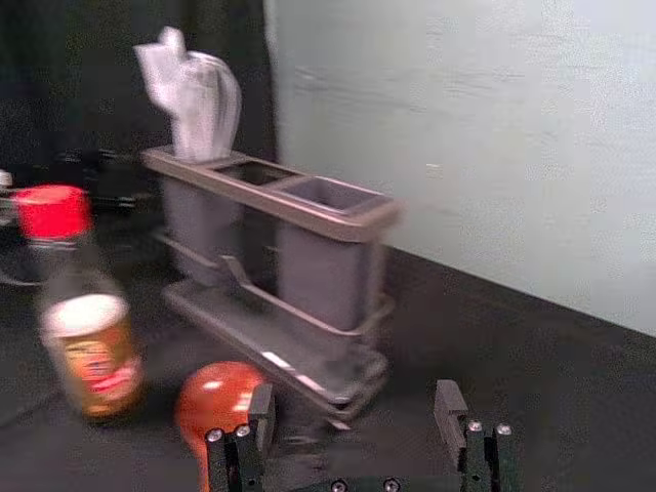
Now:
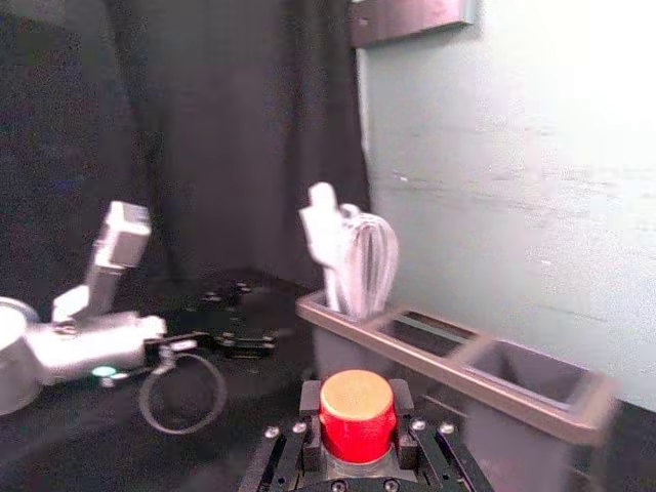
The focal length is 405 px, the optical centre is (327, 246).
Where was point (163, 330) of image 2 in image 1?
[7, 182]
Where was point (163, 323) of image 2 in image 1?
[8, 176]
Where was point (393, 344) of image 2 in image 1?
[221, 179]
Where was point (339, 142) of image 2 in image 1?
[241, 30]
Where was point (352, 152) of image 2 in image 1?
[254, 42]
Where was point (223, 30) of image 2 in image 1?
out of view
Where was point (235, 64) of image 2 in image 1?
out of view
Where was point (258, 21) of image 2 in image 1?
out of view
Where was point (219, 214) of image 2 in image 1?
[105, 98]
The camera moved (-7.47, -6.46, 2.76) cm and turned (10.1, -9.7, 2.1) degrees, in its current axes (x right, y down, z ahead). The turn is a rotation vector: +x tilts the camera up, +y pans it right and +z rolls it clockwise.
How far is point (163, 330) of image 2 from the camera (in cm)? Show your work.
Match in image 1: (7, 182)
Lens distortion: small
With the camera's turn undone = (7, 182) rotated by (-10.1, 9.7, -2.1) degrees = (108, 266)
Parallax in y = 266 - 330 = -64 px
Pixels from centre = 266 - 246 = 20 px
Depth = (focal length × move down - pixels from centre × move ahead) / parallax = (405 × (-6.46) - 20 × 2.76) / (-64) = (-2616.3 - 55.2) / (-64) = -2671.5 / (-64) = 41.7 cm
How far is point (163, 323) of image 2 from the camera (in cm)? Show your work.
Match in image 1: (8, 176)
Lens distortion: small
With the camera's turn undone = (8, 176) rotated by (-10.1, 9.7, -2.1) degrees = (109, 261)
Parallax in y = 261 - 323 = -62 px
Pixels from centre = 261 - 246 = 15 px
Depth = (focal length × move down - pixels from centre × move ahead) / parallax = (405 × (-6.46) - 15 × 2.76) / (-62) = (-2616.3 - 41.4) / (-62) = -2657.7 / (-62) = 42.9 cm
